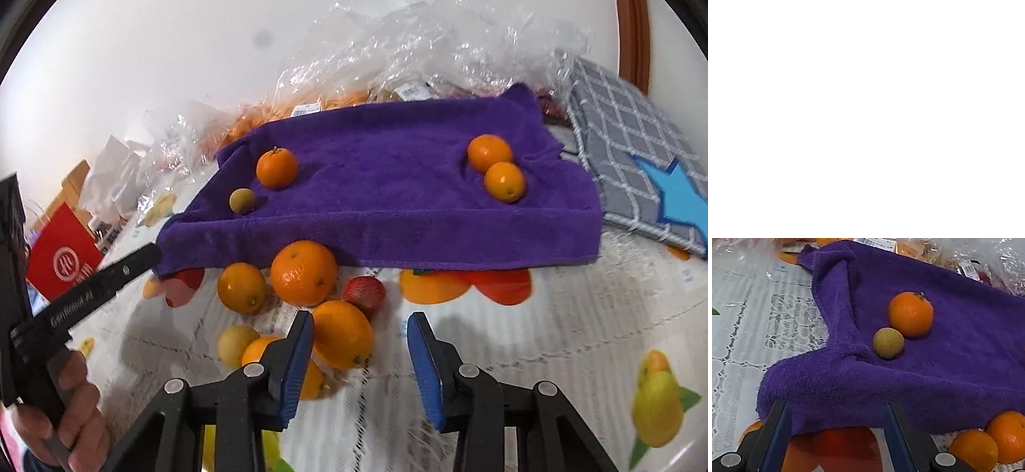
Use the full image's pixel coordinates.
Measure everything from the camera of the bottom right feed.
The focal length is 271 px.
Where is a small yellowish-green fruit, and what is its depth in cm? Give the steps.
Location: (888, 343)
Edge pixels: (876, 332), (899, 354)
Size in pixels = √((899 - 876)² + (354 - 332)²) = 32 px
True size ≈ 2.5 cm
Distance from the camera = focal length · true size / size in pixels = 271 · 2.5 / 32 = 21.2 cm
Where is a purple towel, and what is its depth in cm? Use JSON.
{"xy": [952, 342], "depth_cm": 26.0}
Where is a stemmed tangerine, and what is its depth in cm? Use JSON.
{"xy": [911, 314], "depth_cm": 22.8}
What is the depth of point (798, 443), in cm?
14.5
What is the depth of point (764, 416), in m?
0.143
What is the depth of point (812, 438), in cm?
15.0
